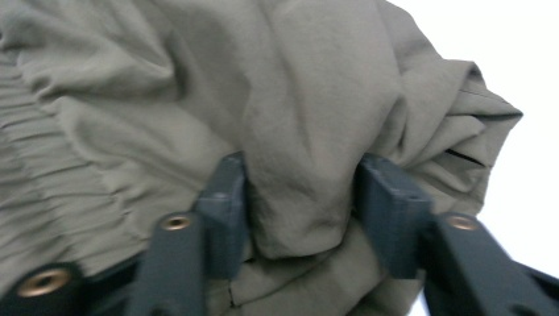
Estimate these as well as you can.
Could you work out the distance between the surface at <83, 181> and the surface at <81, 236>?
Answer: Around 2.4 cm.
Report the depth value at the surface at <294, 65>.
Answer: About 8.8 cm from the camera.
Quick check: how far is the surface at <452, 91> from the surface at <66, 98>?
Answer: 16.5 cm
what is distance of the surface at <83, 181> to the camera
Answer: I'd estimate 11.4 cm.
